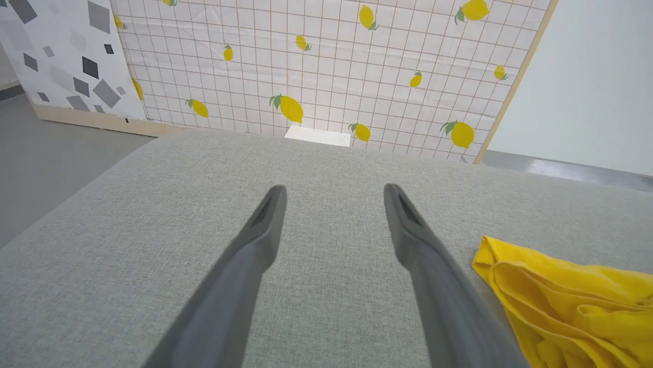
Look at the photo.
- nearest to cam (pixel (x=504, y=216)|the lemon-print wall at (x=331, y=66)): Pixel (x=504, y=216)
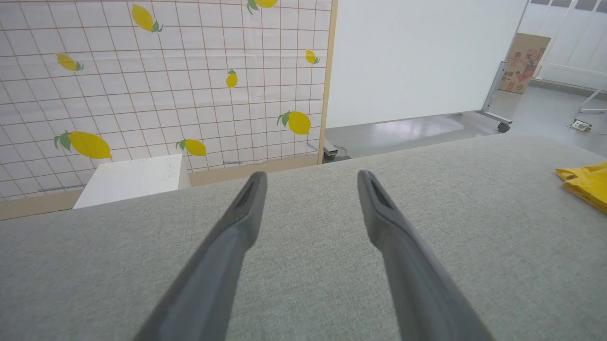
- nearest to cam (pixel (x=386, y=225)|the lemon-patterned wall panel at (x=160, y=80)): Pixel (x=386, y=225)
